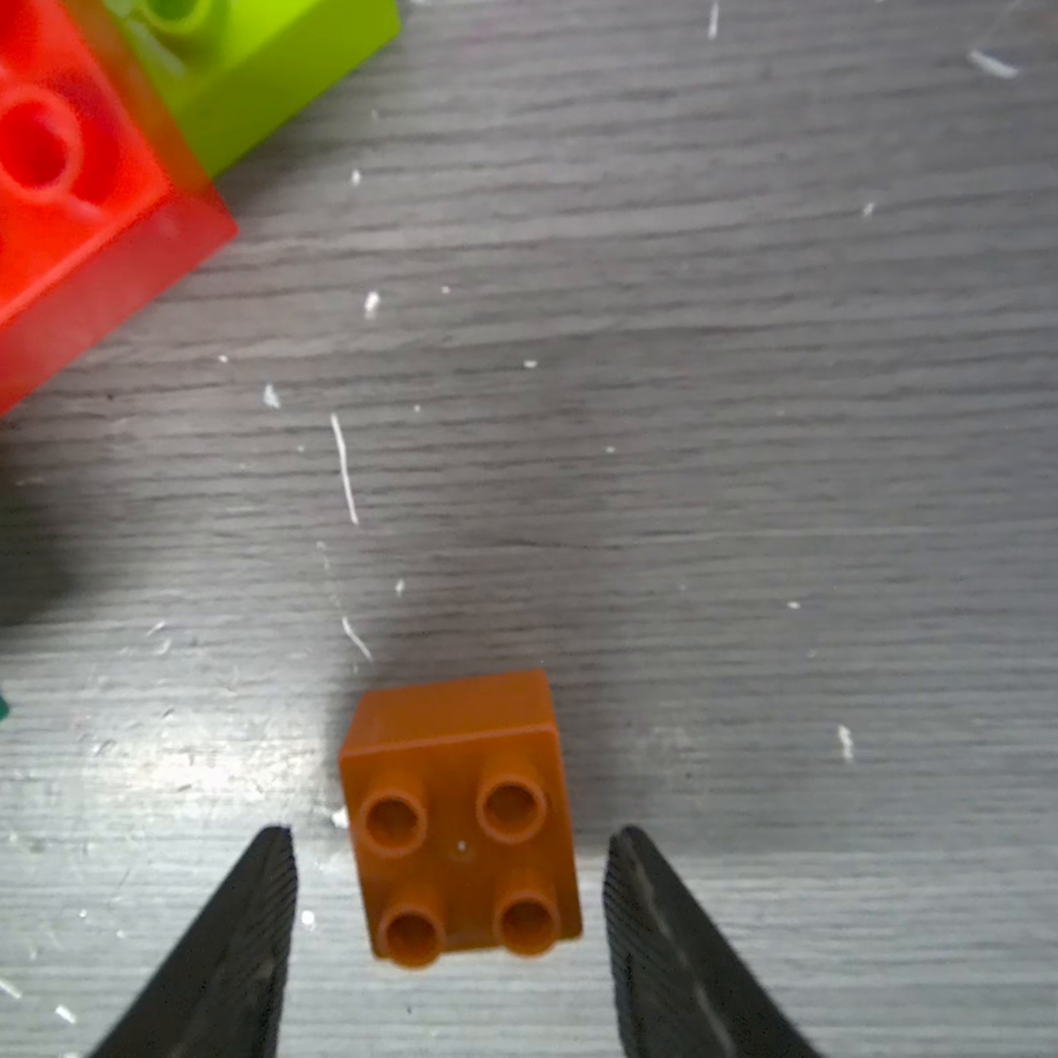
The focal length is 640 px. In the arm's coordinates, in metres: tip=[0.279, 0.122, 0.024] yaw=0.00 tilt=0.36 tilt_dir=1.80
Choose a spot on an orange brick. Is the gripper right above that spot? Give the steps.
Orange brick: pixel (460, 822)
Spot straight below the gripper: (465, 856)
Error right in the picture ≈ 0.000 m
Error up in the picture ≈ 0.010 m
Picture right, in the arm's axes = (cos(yaw), sin(yaw)) = (cos(0.00), sin(0.00)) = (1.000, 0.000)
Picture up, in the arm's axes = (-sin(yaw), cos(yaw)) = (0.000, 1.000)
Move = error right × picture right + error up × picture up = 0.000 × (1.000, 0.000) + 0.010 × (0.000, 1.000) = (0.000, 0.010) m
Target = tip + move = (0.279, 0.122) + (0.000, 0.010) = (0.279, 0.132) m
Distance to move = √(0.000² + 0.010²) = 0.010 m
Lined up (within 0.02 m)? 0.010 < 0.02, so yes
